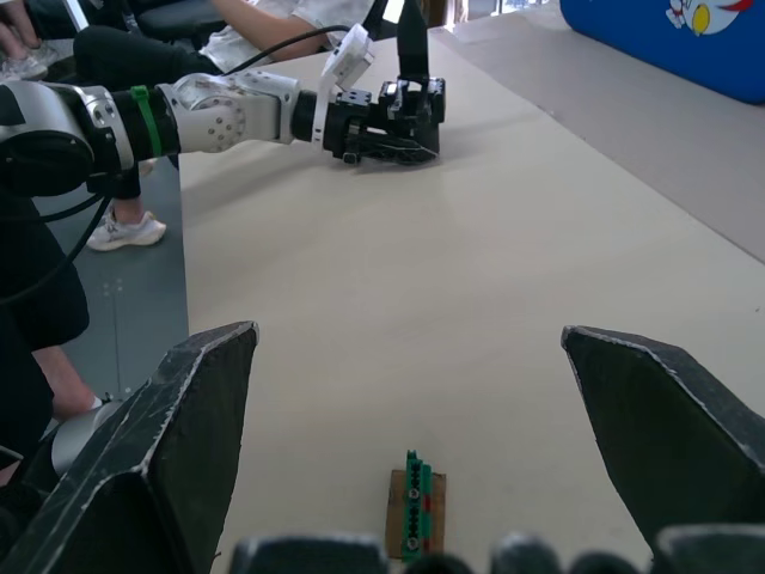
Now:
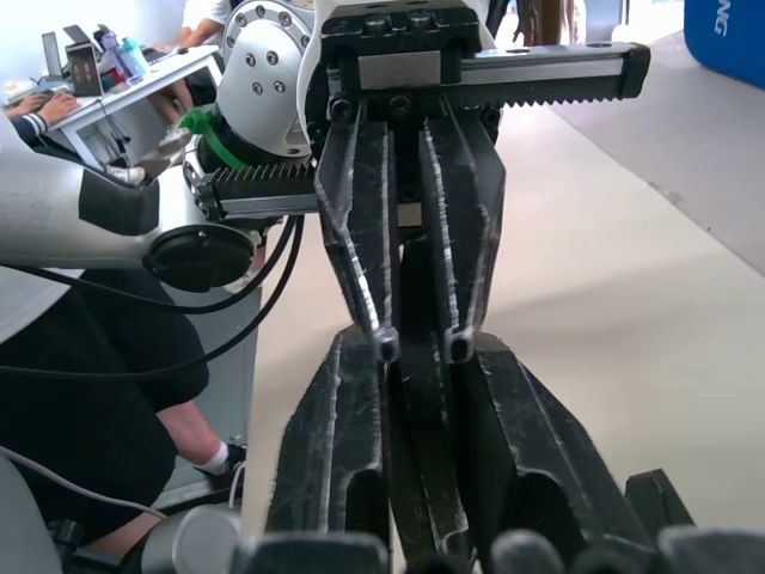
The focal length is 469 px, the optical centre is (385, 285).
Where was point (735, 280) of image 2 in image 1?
[604, 169]
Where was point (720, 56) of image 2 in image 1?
[586, 20]
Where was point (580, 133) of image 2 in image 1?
[478, 69]
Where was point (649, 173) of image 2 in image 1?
[536, 100]
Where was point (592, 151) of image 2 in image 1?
[489, 82]
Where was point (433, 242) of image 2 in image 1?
moved
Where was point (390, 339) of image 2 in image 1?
moved
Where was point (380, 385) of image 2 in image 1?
on the gripper
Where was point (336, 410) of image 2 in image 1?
on the gripper
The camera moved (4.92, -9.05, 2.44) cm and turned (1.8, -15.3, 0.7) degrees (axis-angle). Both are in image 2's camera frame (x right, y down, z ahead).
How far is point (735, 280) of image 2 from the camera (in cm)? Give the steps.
In image 1: (604, 169)
Lens distortion: small
With the camera's turn undone = (604, 169) rotated by (-1.8, 15.3, -0.7) degrees = (779, 161)
Parallax in y = 161 - 280 = -119 px
Pixels from centre = 161 - 285 = -124 px
Depth = (focal length * move down - pixels from centre * move ahead) / parallax = (469 * (-9.05) - (-124) * 2.44) / (-119) = (-4244.45 - (-302.56)) / (-119) = -3941.89 / (-119) = 33.1 cm
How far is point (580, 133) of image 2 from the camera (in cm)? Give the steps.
In image 1: (478, 69)
Lens distortion: small
With the camera's turn undone = (478, 69) rotated by (-1.8, 15.3, -0.7) degrees = (614, 65)
Parallax in y = 65 - 133 = -68 px
Pixels from centre = 65 - 285 = -220 px
Depth = (focal length * move down - pixels from centre * move ahead) / parallax = (469 * (-9.05) - (-220) * 2.44) / (-68) = (-4244.45 - (-536.8)) / (-68) = -3707.65 / (-68) = 54.5 cm
